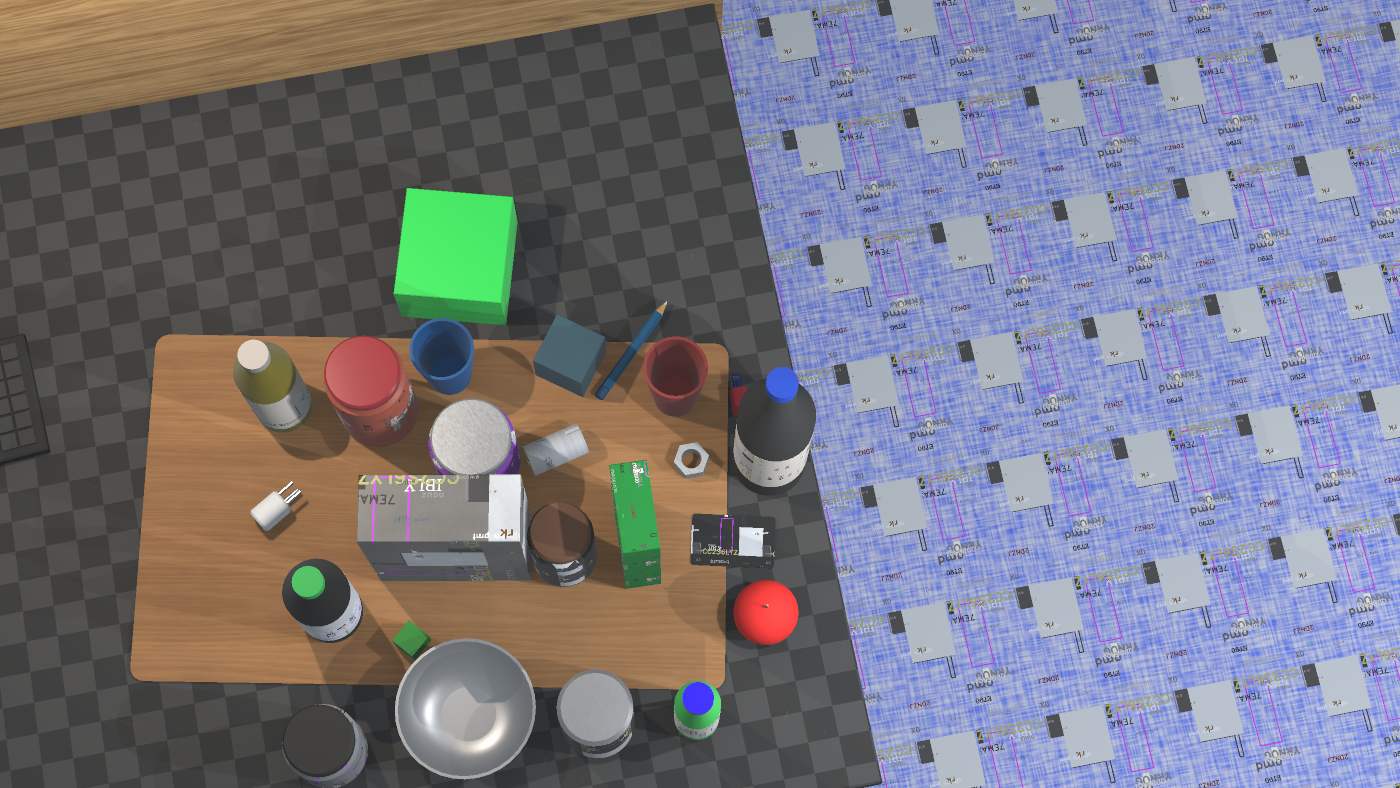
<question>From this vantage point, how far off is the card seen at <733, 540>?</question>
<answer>about 2.42 m</answer>
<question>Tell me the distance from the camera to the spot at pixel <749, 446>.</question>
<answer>about 2.28 m</answer>
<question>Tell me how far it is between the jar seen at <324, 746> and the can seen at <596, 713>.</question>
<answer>about 0.27 m</answer>
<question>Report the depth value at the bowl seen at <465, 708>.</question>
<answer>about 2.37 m</answer>
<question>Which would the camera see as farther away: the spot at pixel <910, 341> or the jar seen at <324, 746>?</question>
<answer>the spot at pixel <910, 341></answer>
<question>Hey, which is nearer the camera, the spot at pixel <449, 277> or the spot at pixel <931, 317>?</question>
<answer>the spot at pixel <449, 277></answer>
